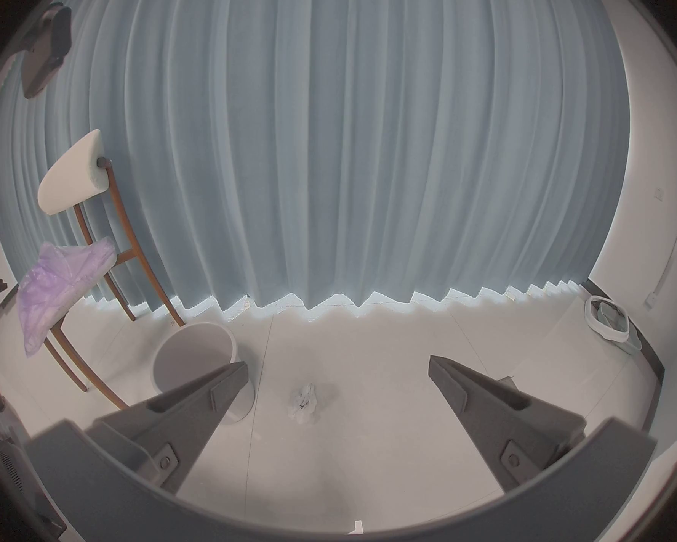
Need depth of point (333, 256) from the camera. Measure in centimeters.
Maybe 74.8 cm.
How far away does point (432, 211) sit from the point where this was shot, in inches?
Its depth is about 23.5 in.
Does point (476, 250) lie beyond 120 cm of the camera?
no
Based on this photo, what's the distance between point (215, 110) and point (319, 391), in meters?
Estimated: 0.886 m.
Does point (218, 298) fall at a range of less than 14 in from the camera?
no
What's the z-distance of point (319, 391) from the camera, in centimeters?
Estimated at 53.5 cm.
